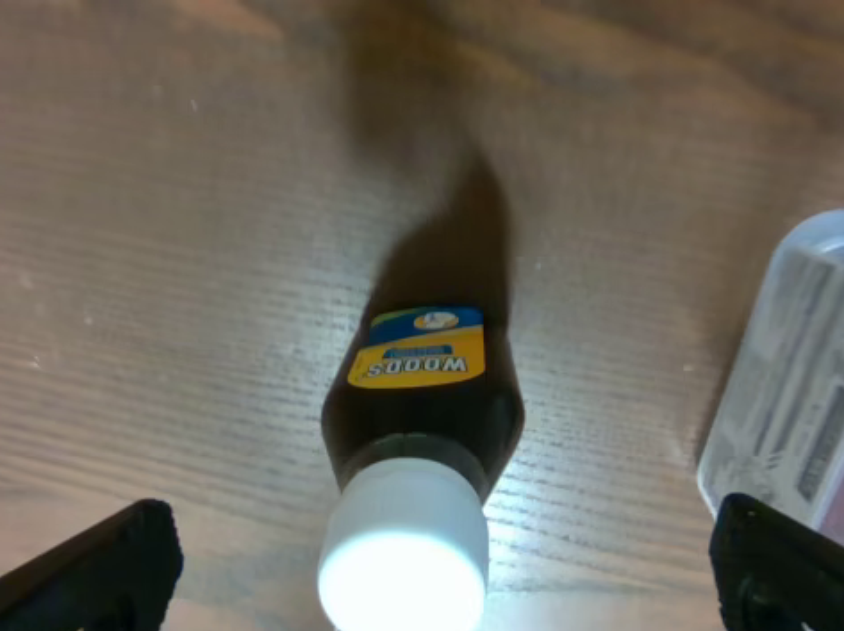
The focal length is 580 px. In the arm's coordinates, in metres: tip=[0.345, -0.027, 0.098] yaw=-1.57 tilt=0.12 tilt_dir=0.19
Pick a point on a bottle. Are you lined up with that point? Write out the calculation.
Bottle: at (423, 400)
Going straight down, the gripper lands at: (425, 519)
Error right in the image: about -0.002 m
Error up in the image: about 0.003 m
Image right, in the arm's axes = (cos(yaw), sin(yaw)) = (cos(-1.57), sin(-1.57)) = (0.001, -1.000)
Image up, in the arm's axes = (-sin(yaw), cos(yaw)) = (1.000, 0.001)
Move = error right * image right + error up * image up = -0.002 * (0.001, -1.000) + 0.003 * (1.000, 0.001) = (0.003, 0.002) m
Goal = tip + move = (0.345, -0.027) + (0.003, 0.002) = (0.348, -0.025) m
Distance to move = sqrt(0.003^2 + 0.002^2) = 0.004 m
Lined up (within 0.02 m)? 0.004 < 0.02, so yes
